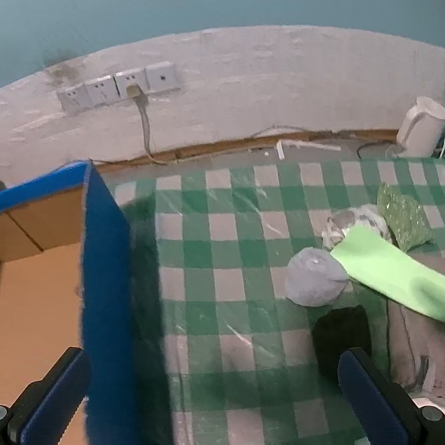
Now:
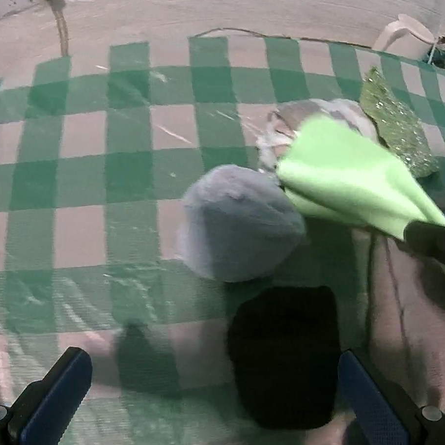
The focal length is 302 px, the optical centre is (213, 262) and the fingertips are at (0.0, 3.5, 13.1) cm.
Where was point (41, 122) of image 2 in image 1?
[193, 216]
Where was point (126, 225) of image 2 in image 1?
[255, 279]
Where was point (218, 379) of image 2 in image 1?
[307, 361]
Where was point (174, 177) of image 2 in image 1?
[278, 254]
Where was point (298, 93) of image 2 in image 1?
[342, 201]
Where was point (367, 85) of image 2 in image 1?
[380, 195]
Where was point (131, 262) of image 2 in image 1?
[259, 299]
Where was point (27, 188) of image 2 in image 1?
[193, 255]
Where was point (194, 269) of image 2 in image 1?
[294, 301]
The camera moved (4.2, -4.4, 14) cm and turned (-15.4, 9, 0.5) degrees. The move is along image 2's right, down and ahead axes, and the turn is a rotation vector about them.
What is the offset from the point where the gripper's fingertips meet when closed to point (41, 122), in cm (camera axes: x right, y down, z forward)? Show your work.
Same point in image 1: (193, 216)
Lens distortion: too large to triangulate
Depth: about 16.2 cm
Right of the camera: about -11.5 cm
Down from the camera: about -9.4 cm
Offset = (right, down, depth) - fingertips = (-11.5, -9.4, 16.2) - (0.0, 3.5, 13.1) = (-11.5, -12.9, 3.1) cm
Is that point where the fingertips would close? no
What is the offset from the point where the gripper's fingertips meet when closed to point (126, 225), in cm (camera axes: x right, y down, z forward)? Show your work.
Same point in image 1: (255, 279)
Lens distortion: small
Corrected for the turn = (255, 279) rotated by (15.4, -9, -0.5) degrees = (207, 197)
Parallax in x = 207 - 126 = 81 px
Pixels from centre = 207 - 213 = -6 px
Depth = (focal length * move right - pixels from centre * move ahead) / parallax = (302 * 4.2 - (-6) * 14) / 81 = (1268.4 - (-84)) / 81 = 1352.4 / 81 = 16.7 cm
Right of the camera: about -5.0 cm
Down from the camera: about -2.1 cm
Offset = (right, down, depth) - fingertips = (-5.0, -2.1, 16.7) - (0.0, 3.5, 13.1) = (-5.0, -5.6, 3.6) cm
Is that point where the fingertips would close? no
